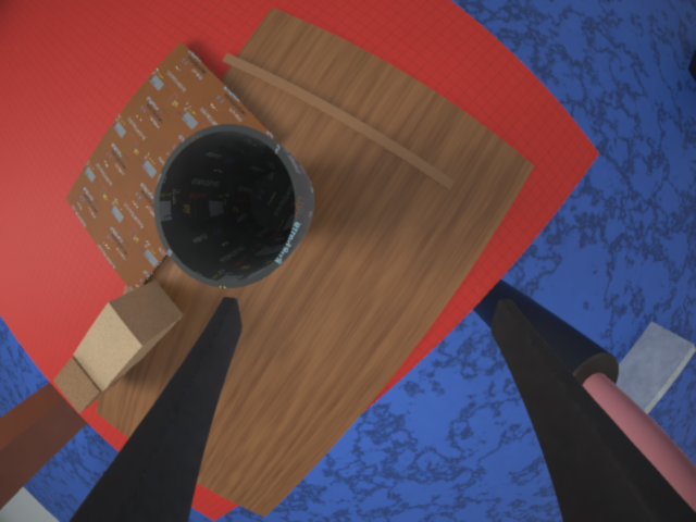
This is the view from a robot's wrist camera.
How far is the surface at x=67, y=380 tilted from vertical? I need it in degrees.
approximately 72 deg
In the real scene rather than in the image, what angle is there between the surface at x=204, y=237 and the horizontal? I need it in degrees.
approximately 86 deg
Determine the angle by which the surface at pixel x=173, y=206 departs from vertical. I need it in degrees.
approximately 1 deg
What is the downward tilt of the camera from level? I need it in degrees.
approximately 78 deg
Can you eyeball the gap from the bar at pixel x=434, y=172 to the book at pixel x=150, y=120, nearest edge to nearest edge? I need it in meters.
approximately 0.014 meters
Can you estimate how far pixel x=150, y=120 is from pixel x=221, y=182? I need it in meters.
approximately 0.131 meters
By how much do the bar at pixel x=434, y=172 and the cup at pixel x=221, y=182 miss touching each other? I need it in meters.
approximately 0.056 meters
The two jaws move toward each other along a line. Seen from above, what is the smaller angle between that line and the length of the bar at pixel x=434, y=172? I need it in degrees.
approximately 31 deg
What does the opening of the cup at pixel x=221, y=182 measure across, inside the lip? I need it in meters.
approximately 0.080 meters
